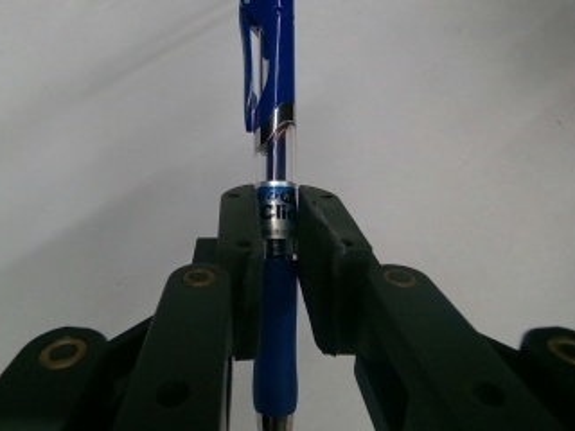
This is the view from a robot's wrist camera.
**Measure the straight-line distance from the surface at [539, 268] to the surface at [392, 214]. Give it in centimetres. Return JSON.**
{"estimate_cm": 9.2}

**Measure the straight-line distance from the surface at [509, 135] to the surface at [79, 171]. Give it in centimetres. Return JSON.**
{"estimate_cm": 22.7}

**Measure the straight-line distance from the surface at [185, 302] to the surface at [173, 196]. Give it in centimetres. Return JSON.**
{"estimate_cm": 11.1}

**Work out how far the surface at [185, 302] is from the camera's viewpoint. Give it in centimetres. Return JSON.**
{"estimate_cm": 6.2}

